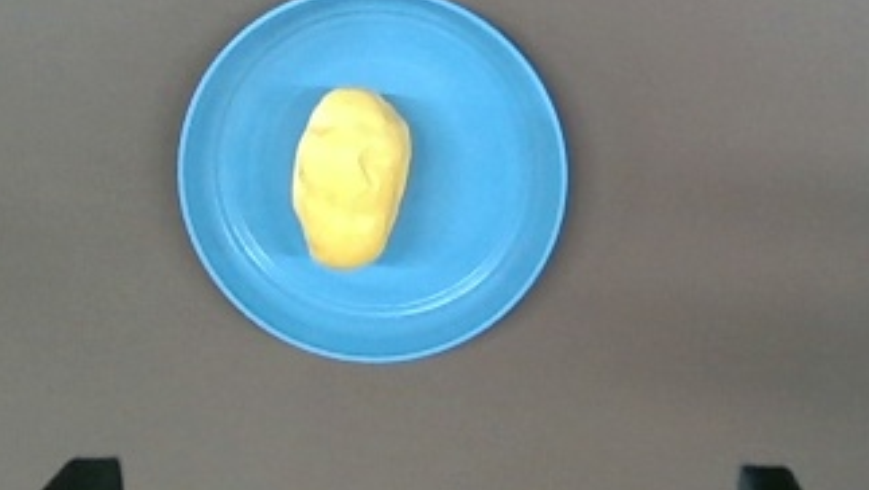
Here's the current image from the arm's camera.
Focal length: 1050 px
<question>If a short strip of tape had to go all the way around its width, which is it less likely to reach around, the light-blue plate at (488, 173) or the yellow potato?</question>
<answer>The light-blue plate.</answer>
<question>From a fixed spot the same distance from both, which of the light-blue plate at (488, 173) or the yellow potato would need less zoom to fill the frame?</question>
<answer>The light-blue plate.</answer>
